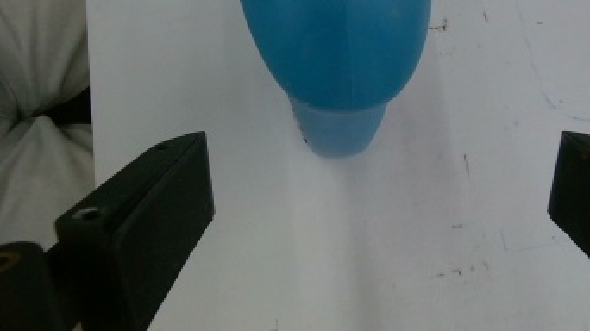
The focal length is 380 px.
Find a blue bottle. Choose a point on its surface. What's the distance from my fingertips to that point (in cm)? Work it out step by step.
Where the fingertips would meet: at (375, 147), depth ≈ 11.2 cm
Blue bottle: at (333, 23), depth ≈ 9.1 cm
Ahead = object depth - fingertip depth = 9.1 - 11.2 = -2.1 cm
Right of the fingertips ≈ -1.2 cm
Down from the fingertips ≈ -3.1 cm
Total distance = sqrt(ahead^2 + right^2 + down^2) = sqrt((-2.1)^2 + (-1.2)^2 + (-3.1)^2) = 3.9 cm
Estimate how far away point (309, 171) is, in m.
0.24
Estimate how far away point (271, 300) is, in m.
0.23
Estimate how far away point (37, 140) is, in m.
0.39
